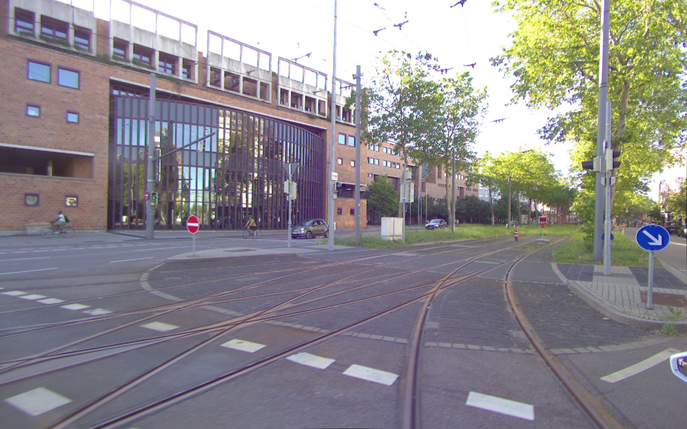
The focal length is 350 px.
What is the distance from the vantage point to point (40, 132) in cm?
2753

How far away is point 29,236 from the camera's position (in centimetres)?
2459

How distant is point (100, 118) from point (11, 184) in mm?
7991

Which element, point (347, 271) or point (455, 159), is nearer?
point (347, 271)

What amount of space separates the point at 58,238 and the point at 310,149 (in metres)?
27.5

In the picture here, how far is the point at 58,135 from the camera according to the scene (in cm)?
2825

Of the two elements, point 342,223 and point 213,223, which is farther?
point 342,223

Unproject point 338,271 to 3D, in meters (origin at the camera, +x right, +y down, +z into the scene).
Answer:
(-0.19, 1.29, 8.68)

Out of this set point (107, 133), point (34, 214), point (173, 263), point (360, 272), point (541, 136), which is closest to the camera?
point (360, 272)

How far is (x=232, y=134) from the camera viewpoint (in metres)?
35.0

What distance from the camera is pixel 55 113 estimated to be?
92.4 ft

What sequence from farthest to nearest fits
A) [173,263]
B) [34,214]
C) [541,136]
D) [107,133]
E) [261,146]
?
1. [261,146]
2. [107,133]
3. [34,214]
4. [541,136]
5. [173,263]

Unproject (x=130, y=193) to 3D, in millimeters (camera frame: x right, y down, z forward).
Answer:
(-20111, -2147, 32869)

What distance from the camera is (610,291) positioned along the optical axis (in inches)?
233

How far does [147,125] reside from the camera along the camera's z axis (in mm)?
25596

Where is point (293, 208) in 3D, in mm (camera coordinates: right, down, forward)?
(-6068, -961, 40870)

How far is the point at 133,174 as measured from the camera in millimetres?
31389

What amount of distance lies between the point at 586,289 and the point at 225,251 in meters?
10.3

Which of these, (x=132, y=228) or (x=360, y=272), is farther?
(x=132, y=228)

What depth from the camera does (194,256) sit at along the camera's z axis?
11.4 m

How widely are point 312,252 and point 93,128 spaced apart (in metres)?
27.5

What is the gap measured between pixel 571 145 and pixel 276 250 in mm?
41935

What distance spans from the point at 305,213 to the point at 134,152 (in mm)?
18848
